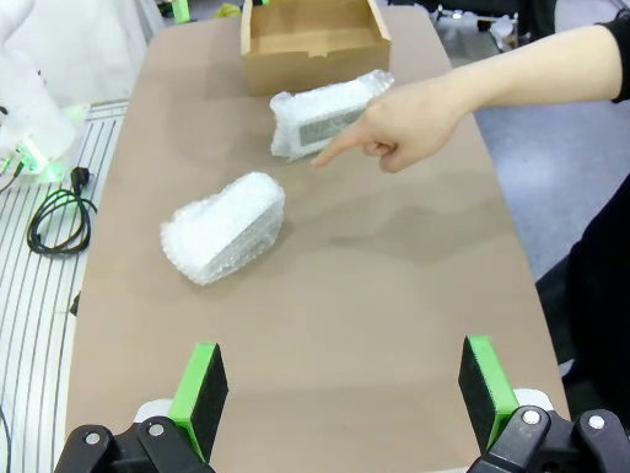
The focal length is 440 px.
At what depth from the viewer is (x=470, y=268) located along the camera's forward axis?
545mm

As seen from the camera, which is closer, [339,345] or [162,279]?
[339,345]

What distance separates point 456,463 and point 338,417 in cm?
13.9

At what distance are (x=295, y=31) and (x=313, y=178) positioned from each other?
379 mm

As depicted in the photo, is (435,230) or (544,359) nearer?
(544,359)

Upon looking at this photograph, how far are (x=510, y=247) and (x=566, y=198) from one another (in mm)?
1426

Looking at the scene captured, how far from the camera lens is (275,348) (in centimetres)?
50.4

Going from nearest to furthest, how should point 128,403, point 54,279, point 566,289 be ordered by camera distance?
point 128,403 < point 566,289 < point 54,279

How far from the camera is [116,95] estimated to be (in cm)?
198.3

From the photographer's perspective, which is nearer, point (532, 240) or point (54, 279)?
point (54, 279)

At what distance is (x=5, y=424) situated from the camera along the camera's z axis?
55.0 cm

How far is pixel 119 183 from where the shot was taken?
64.8 centimetres

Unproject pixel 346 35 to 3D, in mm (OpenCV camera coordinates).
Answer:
(60, -396, 821)

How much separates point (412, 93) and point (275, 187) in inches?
7.92

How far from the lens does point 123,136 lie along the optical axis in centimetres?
70.3

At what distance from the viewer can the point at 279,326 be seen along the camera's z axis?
0.519m

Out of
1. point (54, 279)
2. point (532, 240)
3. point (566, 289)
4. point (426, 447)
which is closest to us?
point (426, 447)

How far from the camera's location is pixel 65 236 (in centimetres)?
76.4

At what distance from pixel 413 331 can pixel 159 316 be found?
0.310 meters

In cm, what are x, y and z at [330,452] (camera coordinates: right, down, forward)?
(1.5, 22.9, 43.7)

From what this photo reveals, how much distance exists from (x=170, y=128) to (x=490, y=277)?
546mm

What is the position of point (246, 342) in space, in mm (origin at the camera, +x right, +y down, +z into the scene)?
(-80, 123, 509)

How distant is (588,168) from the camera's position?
179.8cm
